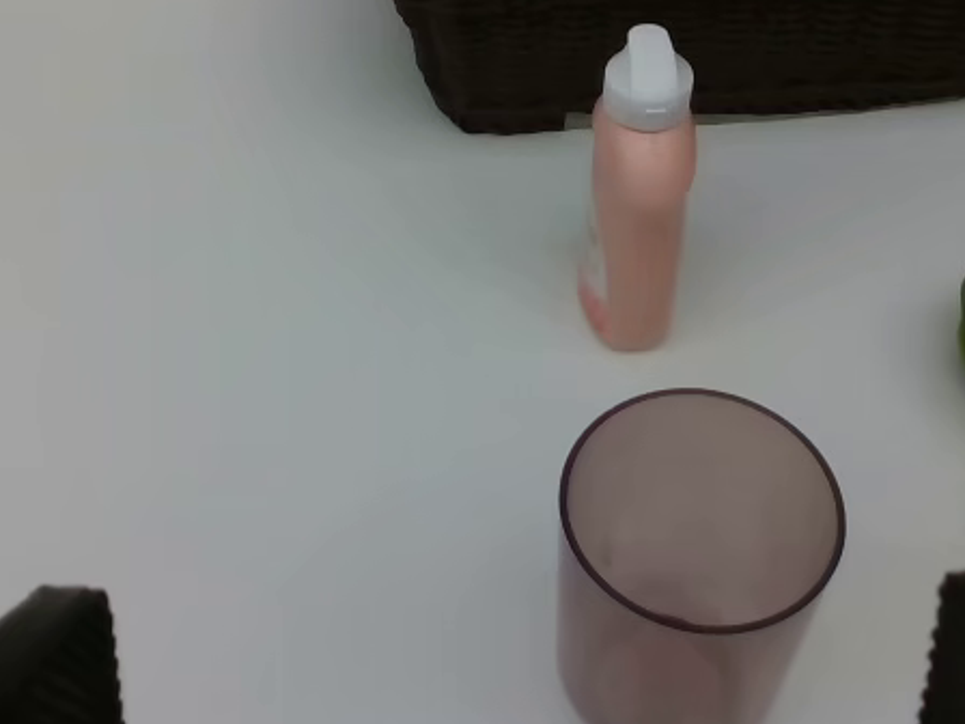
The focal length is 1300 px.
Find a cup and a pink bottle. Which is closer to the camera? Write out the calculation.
Cup: at (701, 509), depth ≈ 37.0 cm
Pink bottle: at (642, 123), depth ≈ 40.7 cm
Comparison: 37.0 < 40.7
Closer: cup
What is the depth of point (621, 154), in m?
0.412
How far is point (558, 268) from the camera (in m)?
0.498
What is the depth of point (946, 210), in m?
0.519
